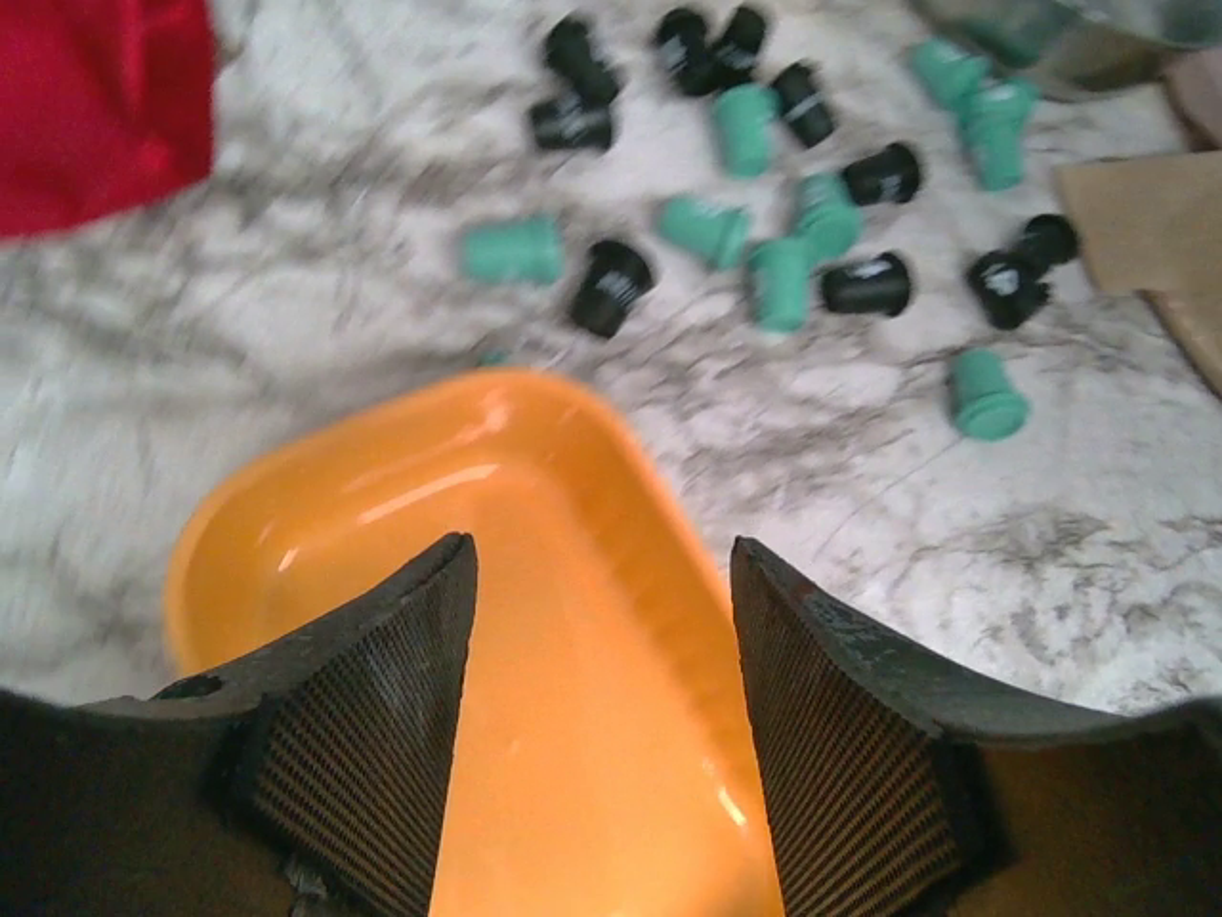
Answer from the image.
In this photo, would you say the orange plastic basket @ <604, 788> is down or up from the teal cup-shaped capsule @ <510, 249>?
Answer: down
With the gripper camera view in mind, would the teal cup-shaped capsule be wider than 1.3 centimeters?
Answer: Yes.
